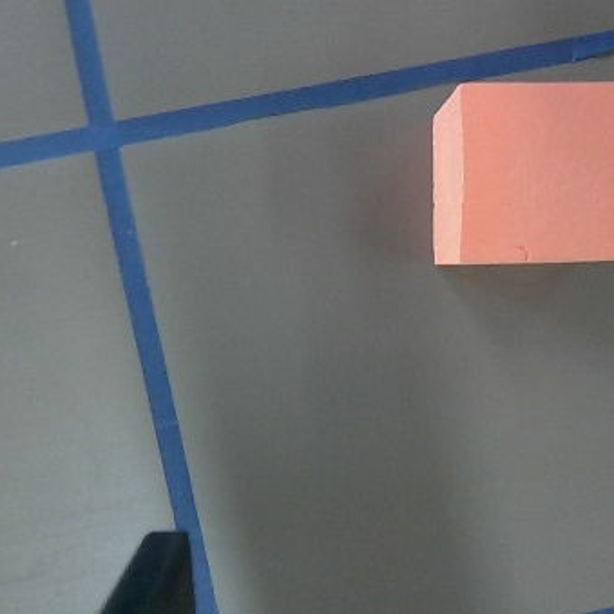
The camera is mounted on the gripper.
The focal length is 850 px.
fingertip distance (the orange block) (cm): 18
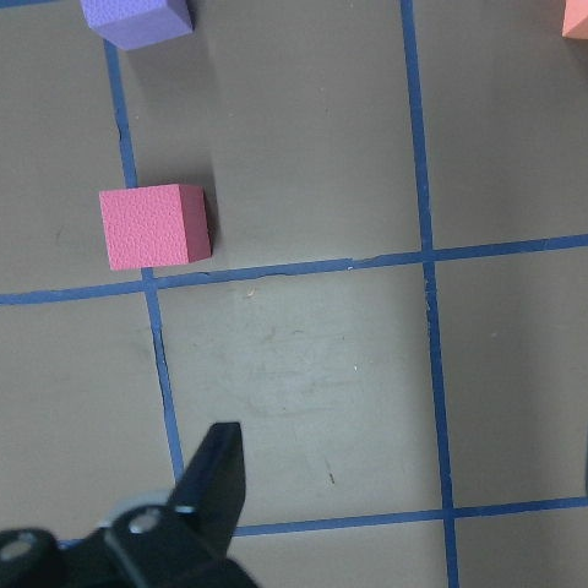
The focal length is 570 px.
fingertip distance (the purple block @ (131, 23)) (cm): 39
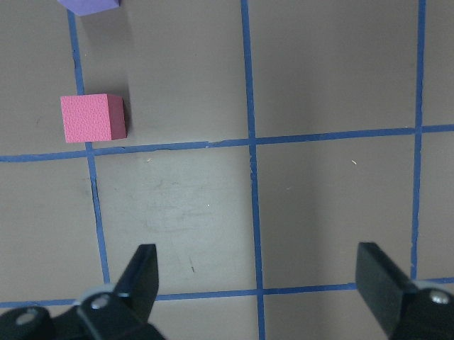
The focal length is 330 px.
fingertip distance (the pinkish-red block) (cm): 34
